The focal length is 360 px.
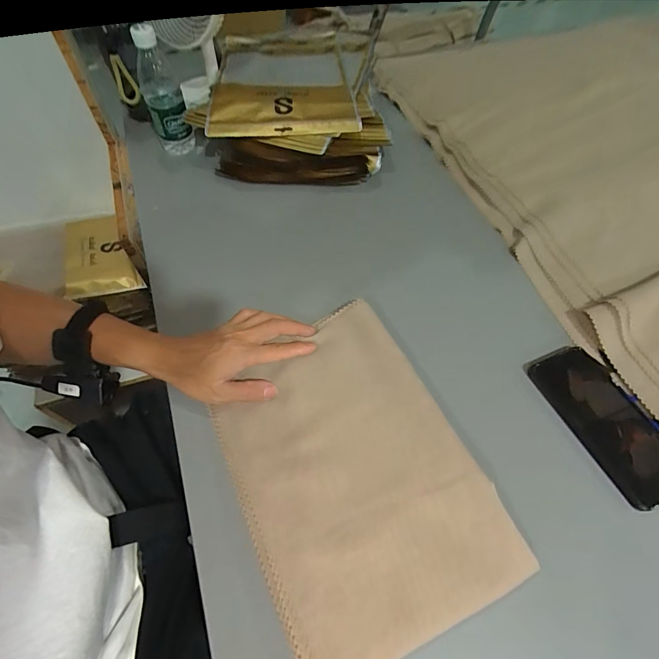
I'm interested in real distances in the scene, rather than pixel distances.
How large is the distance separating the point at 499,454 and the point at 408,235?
369 millimetres

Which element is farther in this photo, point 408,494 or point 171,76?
point 171,76

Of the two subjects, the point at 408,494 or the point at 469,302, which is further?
the point at 469,302

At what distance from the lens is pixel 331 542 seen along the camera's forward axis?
315 millimetres

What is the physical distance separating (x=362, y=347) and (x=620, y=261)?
0.37 m

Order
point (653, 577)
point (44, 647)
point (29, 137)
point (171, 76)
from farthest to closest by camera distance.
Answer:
point (29, 137)
point (171, 76)
point (653, 577)
point (44, 647)

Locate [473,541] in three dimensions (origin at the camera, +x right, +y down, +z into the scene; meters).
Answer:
(0.127, 0.188, 0.324)

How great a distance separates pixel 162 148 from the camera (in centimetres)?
64.4

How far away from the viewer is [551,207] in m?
0.52

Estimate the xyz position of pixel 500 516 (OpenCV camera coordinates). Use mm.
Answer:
(156, 172, 336)

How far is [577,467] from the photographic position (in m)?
0.39

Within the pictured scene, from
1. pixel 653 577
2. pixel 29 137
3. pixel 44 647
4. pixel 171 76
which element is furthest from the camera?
pixel 29 137

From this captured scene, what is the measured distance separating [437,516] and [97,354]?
372 millimetres

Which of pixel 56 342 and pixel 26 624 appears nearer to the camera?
pixel 26 624

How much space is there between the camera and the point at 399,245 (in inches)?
25.13

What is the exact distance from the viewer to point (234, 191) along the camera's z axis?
61.8cm

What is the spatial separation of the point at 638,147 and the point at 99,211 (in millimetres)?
952

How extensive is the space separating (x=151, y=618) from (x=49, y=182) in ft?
2.52

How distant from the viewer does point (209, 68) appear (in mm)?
694

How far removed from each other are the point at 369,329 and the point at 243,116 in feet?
1.40

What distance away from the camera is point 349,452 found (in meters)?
0.36

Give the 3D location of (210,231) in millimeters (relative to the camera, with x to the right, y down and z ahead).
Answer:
(-235, -192, 709)

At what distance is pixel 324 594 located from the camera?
0.961ft
